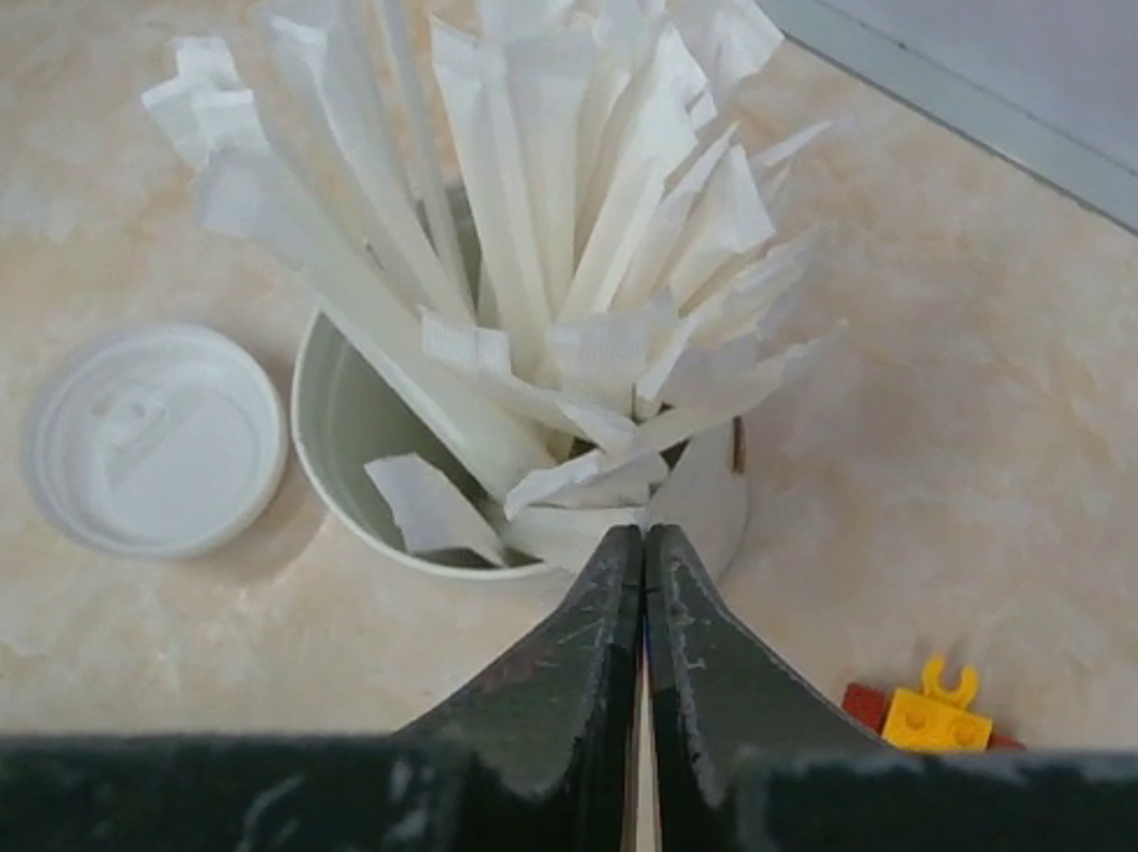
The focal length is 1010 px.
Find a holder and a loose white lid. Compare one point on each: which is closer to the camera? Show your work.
Holder: at (349, 414), depth ≈ 25.6 cm
Loose white lid: at (154, 437), depth ≈ 38.6 cm
Comparison: 25.6 < 38.6
Closer: holder
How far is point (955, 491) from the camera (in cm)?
37.1
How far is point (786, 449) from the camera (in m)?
0.38
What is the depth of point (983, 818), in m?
0.03
